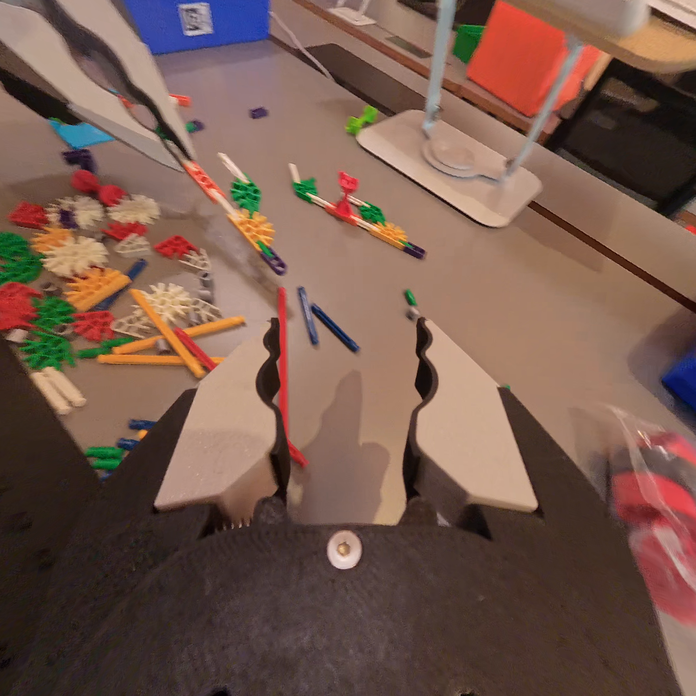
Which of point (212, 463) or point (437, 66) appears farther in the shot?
point (437, 66)

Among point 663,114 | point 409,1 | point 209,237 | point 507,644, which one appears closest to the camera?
point 507,644

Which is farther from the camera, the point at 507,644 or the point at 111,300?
the point at 111,300

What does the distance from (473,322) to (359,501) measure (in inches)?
7.19

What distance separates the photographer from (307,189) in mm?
314

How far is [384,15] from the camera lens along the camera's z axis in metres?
1.712

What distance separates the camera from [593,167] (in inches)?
42.82

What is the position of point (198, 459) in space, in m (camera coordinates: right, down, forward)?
(-0.035, 0.026, 0.068)

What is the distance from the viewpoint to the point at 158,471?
6.5cm

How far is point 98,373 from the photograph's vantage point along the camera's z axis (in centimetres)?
19.3

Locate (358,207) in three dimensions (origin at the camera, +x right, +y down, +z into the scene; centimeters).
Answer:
(1.2, -15.5, 32.2)

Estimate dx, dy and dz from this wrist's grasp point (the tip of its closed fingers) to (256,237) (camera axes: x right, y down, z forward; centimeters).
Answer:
(-7.0, -6.9, 6.9)

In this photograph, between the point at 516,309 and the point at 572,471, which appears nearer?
the point at 572,471

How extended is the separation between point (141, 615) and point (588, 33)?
15.73 inches

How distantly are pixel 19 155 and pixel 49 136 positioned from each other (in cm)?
3.7

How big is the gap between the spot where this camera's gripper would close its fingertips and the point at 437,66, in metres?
0.398

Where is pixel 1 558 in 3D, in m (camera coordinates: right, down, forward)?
(-0.154, 0.093, 0.130)

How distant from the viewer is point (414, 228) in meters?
0.320

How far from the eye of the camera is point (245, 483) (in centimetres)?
6.4

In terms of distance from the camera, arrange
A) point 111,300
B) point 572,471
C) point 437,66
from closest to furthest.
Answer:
point 572,471 < point 111,300 < point 437,66

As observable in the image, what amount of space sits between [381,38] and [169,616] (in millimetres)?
2216

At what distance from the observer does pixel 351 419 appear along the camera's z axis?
8.13 inches

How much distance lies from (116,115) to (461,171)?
14.11 inches

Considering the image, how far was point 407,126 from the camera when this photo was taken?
42.0 cm

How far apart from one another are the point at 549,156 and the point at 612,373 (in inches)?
15.15

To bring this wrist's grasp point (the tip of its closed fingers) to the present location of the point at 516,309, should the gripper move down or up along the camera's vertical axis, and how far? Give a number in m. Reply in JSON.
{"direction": "up", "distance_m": 0.023}

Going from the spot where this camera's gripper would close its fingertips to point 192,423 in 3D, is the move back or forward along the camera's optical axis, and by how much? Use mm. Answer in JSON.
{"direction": "back", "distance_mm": 75}
